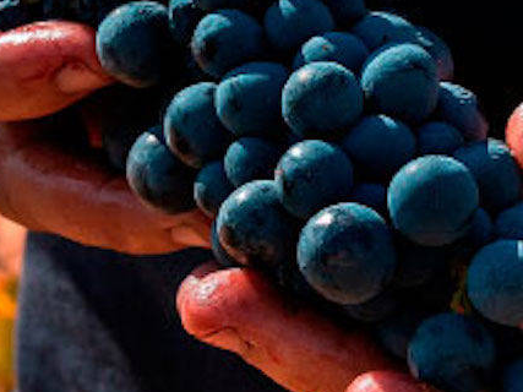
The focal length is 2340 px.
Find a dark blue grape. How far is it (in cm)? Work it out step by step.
Position in the image: (347, 254)
Edges: (321, 210), (372, 298)
Apparent size = √((372 − 321)² + (298 − 210)²) = 102 px
Real size ≈ 1.9 cm
Depth = focal length × real size ÷ apparent size = 2340 × 1.9 ÷ 102 = 43.6 cm
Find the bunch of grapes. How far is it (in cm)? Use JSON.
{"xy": [321, 130], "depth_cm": 44.0}
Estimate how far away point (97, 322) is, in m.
0.583
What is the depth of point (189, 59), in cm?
46.7
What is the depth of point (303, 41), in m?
0.454
